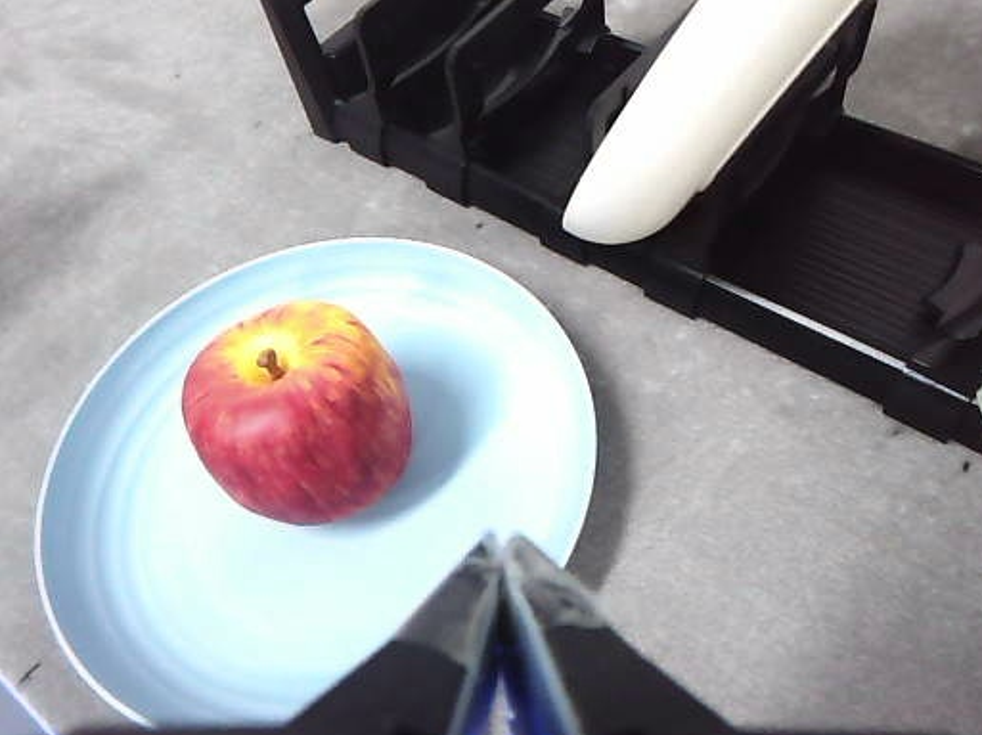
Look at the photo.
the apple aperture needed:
0.069 m
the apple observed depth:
0.262 m
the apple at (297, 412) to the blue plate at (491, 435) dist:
0.086 m
